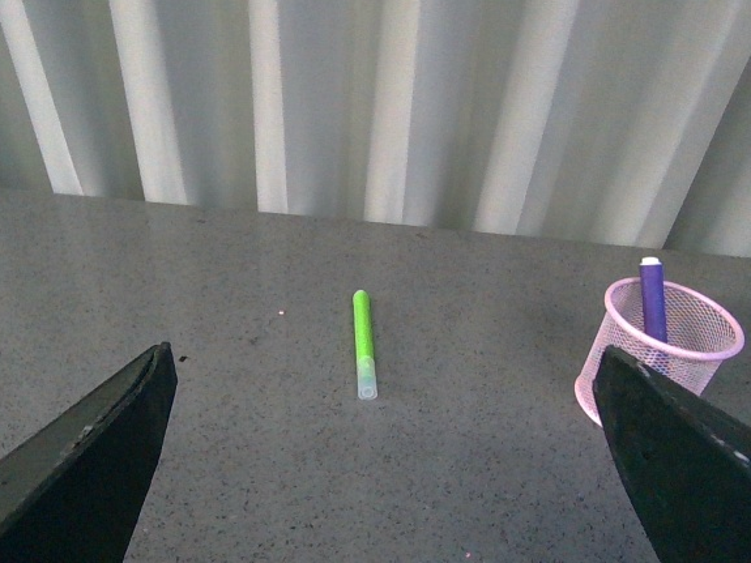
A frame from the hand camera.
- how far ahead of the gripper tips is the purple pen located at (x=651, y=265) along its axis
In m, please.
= 0.264
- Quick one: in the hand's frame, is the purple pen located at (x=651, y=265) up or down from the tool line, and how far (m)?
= 0.136 down
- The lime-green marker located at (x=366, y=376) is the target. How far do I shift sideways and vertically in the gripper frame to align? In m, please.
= 0.019 to the right, 0.233 down
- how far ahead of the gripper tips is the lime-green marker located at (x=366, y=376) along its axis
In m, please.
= 0.248
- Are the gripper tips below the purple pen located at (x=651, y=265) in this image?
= yes
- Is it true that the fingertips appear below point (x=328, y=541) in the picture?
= no
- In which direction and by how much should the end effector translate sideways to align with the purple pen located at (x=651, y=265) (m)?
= 0.237 to the right
